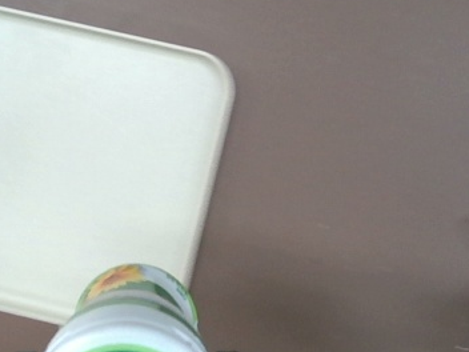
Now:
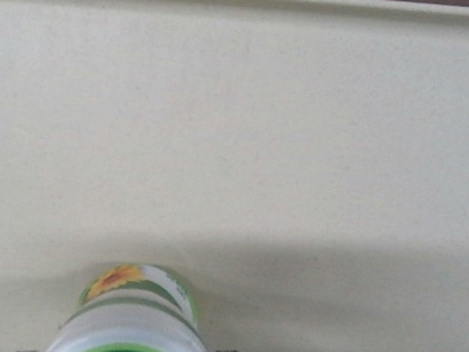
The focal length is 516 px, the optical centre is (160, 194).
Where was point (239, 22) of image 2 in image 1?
[68, 37]
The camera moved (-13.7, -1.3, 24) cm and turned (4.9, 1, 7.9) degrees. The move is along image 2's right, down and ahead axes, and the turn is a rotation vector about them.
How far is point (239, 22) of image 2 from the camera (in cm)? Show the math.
In image 1: (68, 37)
Lens distortion: small
With the camera's turn undone = (68, 37) rotated by (-4.9, -1, -7.9) degrees = (43, 98)
Shift in x = 43 - 239 = -196 px
Pixels from centre = 43 - 160 = -117 px
Depth = (focal length * move right - pixels from centre * move ahead) / shift = (516 * (-13.7) - (-117) * 24) / (-196) = (-7069.2 - (-2808)) / (-196) = -4261.2 / (-196) = 21.7 cm
